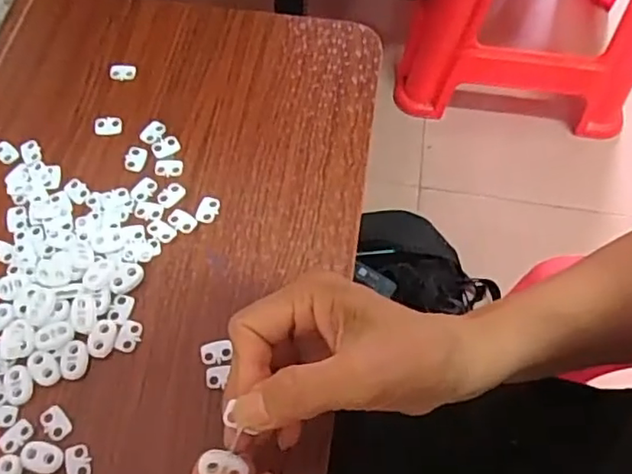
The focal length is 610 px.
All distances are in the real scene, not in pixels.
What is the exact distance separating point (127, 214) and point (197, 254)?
0.056 m

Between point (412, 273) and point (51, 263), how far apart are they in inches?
24.09

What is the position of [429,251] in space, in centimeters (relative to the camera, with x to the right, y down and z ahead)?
(16.7, 2.1, 92.2)

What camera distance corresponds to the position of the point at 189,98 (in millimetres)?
450

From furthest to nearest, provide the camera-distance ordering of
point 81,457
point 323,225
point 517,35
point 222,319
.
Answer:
1. point 517,35
2. point 323,225
3. point 222,319
4. point 81,457

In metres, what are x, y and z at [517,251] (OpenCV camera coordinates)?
(0.326, 0.024, 1.015)

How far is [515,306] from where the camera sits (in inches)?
12.53

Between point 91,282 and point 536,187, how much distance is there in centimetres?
84.9

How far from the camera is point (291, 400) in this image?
10.24 inches

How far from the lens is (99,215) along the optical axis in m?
0.396

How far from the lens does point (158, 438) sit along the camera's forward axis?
33.9 cm

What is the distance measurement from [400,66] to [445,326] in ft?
2.913

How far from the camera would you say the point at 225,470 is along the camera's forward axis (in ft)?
0.888

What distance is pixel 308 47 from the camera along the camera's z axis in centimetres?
48.0

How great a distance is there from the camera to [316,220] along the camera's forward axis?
405mm

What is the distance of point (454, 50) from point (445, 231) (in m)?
0.288

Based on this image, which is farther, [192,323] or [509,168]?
[509,168]

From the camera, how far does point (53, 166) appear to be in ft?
1.356

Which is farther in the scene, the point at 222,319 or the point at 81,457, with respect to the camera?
the point at 222,319

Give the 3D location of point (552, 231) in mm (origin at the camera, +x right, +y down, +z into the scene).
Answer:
(383, -9, 1022)

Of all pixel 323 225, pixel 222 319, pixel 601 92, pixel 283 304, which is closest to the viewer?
pixel 283 304

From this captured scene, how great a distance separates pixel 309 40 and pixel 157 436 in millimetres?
313

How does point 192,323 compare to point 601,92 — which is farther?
point 601,92
